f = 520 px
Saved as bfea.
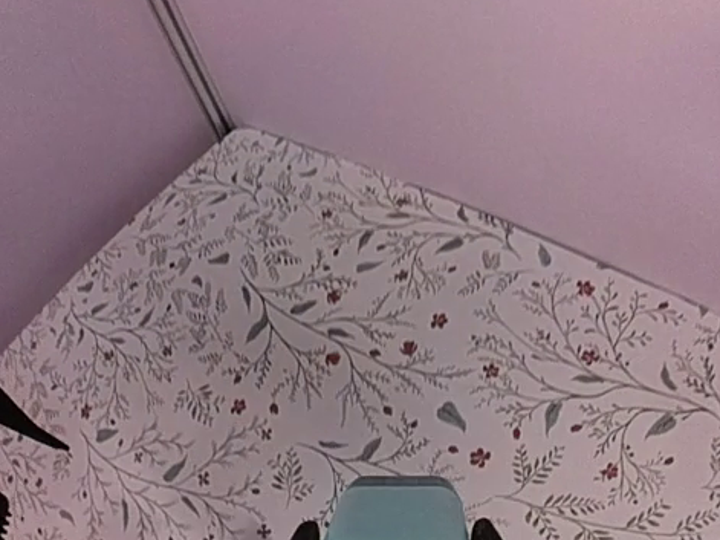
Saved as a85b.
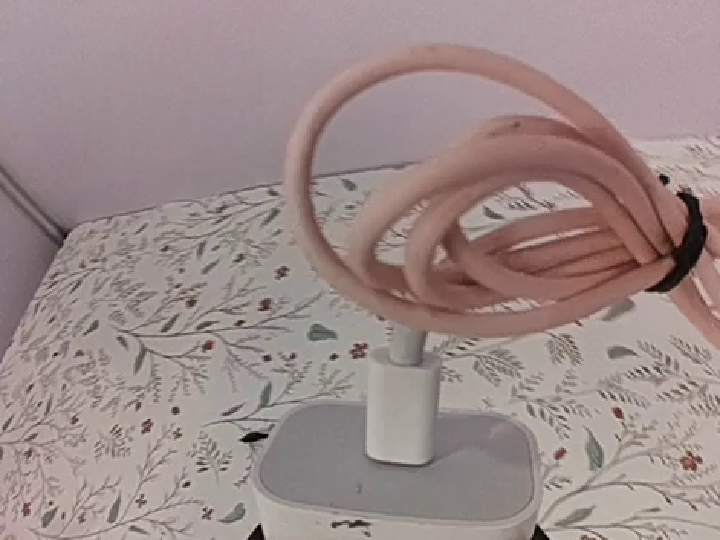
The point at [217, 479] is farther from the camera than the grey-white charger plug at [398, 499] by 13.6 inches.
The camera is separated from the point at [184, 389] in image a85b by 19.4 inches.
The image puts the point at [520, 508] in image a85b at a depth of 2.6 inches.
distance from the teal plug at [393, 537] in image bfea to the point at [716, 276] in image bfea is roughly 17.1 inches
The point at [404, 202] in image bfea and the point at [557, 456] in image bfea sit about 13.4 inches from each other.
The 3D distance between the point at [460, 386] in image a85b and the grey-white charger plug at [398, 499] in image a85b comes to 13.0 inches.
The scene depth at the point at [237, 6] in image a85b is 17.7 inches.
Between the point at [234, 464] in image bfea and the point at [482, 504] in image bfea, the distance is 8.9 inches.
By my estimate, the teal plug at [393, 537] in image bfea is 3.0 inches from the camera.
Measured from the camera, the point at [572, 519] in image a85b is 11.6 inches away.
